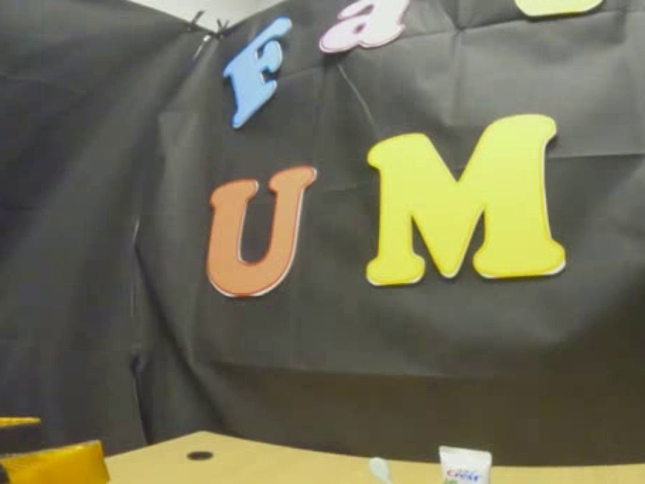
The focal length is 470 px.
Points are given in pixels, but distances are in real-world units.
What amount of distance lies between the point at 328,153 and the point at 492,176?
39.0 cm

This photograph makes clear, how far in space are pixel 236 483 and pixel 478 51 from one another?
1049 mm

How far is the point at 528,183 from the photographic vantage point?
693 millimetres

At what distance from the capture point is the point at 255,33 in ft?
4.414

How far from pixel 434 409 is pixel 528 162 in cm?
51.5

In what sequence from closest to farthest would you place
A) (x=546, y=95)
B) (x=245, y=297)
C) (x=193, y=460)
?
(x=546, y=95)
(x=193, y=460)
(x=245, y=297)

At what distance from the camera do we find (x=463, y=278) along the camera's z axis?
29.12 inches

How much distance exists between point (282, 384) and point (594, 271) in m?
0.666

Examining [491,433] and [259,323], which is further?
[259,323]

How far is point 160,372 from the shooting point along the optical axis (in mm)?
1178

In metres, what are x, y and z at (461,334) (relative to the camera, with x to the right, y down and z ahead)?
(0.228, 0.175, 0.711)

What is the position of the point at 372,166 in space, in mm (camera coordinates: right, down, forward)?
(94, -172, 910)

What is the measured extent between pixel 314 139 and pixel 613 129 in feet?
2.097

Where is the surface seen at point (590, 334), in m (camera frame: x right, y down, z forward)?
(0.394, 0.155, 0.575)

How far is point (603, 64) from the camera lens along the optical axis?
0.670m

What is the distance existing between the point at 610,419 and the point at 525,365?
0.575 feet

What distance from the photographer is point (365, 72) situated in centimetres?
100.0

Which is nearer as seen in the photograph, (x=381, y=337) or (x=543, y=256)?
(x=543, y=256)

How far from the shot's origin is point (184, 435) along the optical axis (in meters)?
1.114

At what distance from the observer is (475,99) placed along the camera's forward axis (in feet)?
2.665

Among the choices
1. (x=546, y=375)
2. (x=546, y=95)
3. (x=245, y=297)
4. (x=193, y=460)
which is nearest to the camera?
(x=546, y=375)

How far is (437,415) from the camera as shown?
2.358 ft
